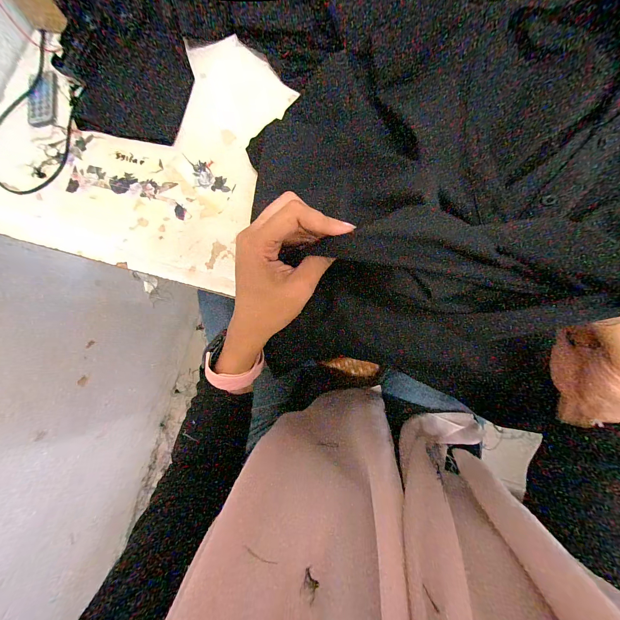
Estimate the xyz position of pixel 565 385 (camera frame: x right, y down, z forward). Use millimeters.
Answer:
(210, 62, 229)

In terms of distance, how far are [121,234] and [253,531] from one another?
365 millimetres

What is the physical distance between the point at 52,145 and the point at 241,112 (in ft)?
0.863

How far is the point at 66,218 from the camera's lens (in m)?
0.368

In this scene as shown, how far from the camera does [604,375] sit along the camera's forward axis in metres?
0.193

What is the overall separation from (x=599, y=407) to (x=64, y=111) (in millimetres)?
686

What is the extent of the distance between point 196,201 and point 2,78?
0.341 m

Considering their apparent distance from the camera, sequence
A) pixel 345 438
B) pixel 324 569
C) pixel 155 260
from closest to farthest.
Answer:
1. pixel 324 569
2. pixel 345 438
3. pixel 155 260

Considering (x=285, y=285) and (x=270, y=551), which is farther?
(x=285, y=285)

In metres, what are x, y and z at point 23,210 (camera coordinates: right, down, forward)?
(-0.380, -0.132, 0.370)

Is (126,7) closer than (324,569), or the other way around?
(324,569)

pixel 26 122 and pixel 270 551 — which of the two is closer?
pixel 270 551

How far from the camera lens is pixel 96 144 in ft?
1.252

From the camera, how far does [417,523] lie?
0.186m

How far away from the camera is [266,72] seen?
37.9cm

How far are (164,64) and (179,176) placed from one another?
164 millimetres

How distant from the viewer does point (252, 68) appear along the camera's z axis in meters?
0.378

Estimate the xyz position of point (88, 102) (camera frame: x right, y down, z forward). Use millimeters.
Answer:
(-302, -284, 382)

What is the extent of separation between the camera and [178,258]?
0.355 meters

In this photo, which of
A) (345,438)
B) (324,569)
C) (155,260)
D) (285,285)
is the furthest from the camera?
(155,260)

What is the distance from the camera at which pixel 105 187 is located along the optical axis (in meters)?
0.371

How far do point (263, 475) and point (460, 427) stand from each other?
0.333 m

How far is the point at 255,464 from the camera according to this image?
22.8 centimetres
